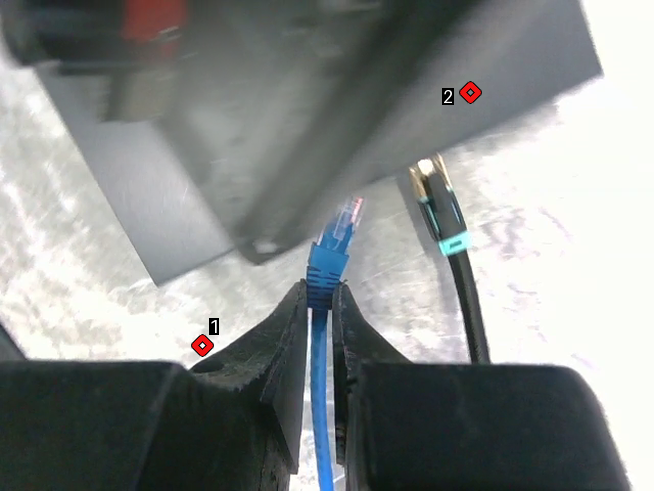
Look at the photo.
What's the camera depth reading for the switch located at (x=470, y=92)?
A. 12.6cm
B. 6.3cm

A.

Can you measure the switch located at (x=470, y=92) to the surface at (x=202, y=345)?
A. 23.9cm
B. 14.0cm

B.

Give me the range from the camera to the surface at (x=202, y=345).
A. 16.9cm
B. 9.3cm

A.

